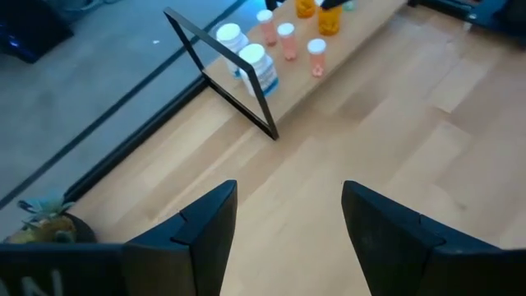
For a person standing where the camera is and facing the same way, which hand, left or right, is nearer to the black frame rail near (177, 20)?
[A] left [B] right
[A] left
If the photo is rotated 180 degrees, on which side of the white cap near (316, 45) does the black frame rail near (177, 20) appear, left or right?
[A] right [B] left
[A] right
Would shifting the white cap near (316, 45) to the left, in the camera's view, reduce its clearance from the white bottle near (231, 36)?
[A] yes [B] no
[A] yes
